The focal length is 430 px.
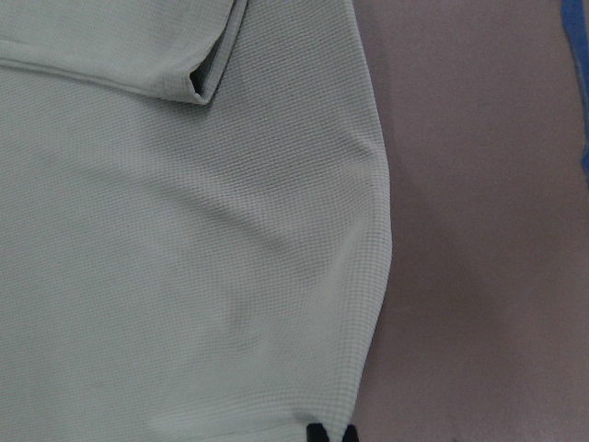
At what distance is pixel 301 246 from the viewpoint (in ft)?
0.730

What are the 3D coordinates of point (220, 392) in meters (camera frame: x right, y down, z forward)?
(-0.040, 0.091, 0.224)

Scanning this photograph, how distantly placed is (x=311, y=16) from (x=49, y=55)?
0.155 meters

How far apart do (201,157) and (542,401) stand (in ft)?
0.696

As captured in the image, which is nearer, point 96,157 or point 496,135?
point 496,135

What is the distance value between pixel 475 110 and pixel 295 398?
15.7 centimetres

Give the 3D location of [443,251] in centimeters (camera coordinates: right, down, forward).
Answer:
(7.3, 1.6, 21.2)

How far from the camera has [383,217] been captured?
205 mm

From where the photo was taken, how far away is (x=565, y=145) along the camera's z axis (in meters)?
0.200

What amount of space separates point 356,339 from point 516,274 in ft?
0.308

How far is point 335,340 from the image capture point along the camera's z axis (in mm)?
170

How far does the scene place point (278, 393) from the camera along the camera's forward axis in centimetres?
18.6

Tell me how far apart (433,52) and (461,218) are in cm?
8.4

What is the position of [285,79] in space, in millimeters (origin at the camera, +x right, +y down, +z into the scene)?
(-5, -74, 224)

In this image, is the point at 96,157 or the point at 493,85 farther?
the point at 96,157

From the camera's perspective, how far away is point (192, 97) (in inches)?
8.82

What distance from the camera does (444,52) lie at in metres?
0.209

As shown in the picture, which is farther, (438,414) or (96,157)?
(96,157)

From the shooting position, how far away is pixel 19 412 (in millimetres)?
263

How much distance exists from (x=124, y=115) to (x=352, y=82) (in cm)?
12.9

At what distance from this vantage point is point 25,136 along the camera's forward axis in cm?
25.5
